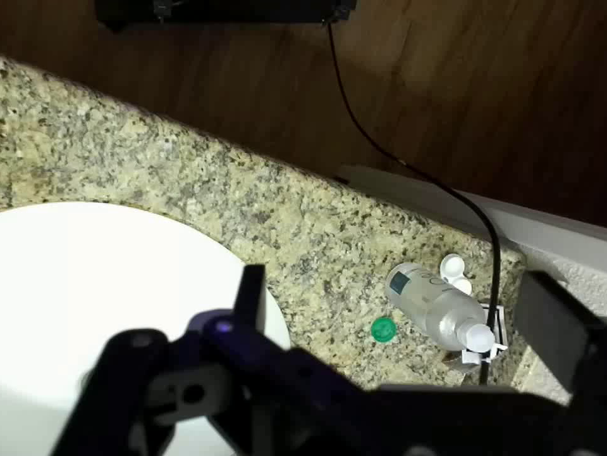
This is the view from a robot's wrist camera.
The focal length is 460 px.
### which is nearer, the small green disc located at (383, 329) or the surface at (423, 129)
The small green disc located at (383, 329)

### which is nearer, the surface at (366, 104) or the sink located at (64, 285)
The sink located at (64, 285)

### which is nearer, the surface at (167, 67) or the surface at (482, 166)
The surface at (167, 67)

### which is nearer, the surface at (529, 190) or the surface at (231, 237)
The surface at (231, 237)

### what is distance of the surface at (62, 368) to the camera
About 1.7 ft

